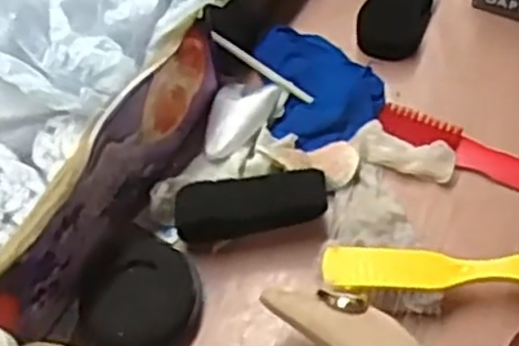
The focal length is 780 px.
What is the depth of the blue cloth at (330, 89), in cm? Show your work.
Edges: (254, 48), (385, 105)
Physical size ≈ 14.0 cm
Size in the image = √((385 − 254)² + (105 − 48)²) = 143 px
Distance = focal length × physical size ÷ size in the image = 780 × 14.0 ÷ 143 = 76.4 cm
